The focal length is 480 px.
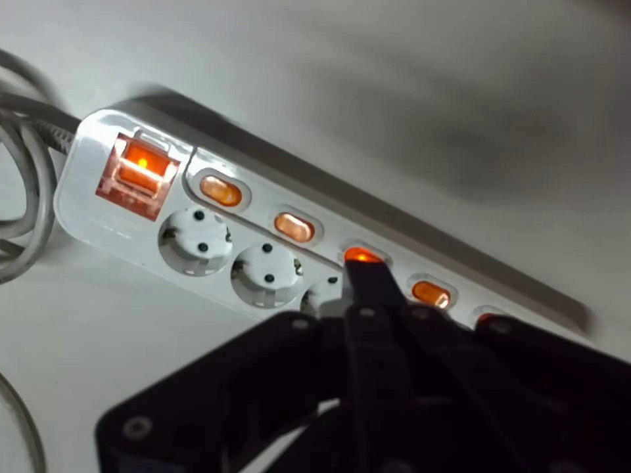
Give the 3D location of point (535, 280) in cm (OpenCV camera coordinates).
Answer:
(13.5, 2.7, 30.8)

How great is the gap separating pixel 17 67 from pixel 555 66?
0.29 meters

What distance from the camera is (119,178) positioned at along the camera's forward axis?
235 mm

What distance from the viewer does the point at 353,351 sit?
0.346 feet

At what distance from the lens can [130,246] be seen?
0.25m

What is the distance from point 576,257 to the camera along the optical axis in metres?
0.30

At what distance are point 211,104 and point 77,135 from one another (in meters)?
0.07

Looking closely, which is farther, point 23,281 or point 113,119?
point 23,281

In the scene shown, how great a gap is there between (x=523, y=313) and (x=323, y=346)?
0.19 meters

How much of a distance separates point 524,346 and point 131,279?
0.807 feet

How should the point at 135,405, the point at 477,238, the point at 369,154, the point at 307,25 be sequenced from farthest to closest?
the point at 477,238 → the point at 369,154 → the point at 307,25 → the point at 135,405

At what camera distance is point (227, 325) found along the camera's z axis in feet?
1.03

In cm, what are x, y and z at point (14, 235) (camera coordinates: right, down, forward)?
(-17.7, -0.1, 27.2)

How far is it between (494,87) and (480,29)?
0.03 meters

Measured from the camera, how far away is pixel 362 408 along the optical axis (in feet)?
0.28

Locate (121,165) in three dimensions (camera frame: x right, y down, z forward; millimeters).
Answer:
(-97, -35, 233)

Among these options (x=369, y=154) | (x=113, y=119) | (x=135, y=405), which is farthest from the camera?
(x=369, y=154)

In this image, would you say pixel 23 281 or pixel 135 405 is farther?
pixel 23 281

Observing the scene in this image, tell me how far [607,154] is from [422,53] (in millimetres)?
120

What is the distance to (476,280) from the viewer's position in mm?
277

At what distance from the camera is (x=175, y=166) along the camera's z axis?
0.773ft

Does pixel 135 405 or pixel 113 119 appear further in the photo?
pixel 113 119

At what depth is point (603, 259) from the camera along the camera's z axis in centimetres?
30.5
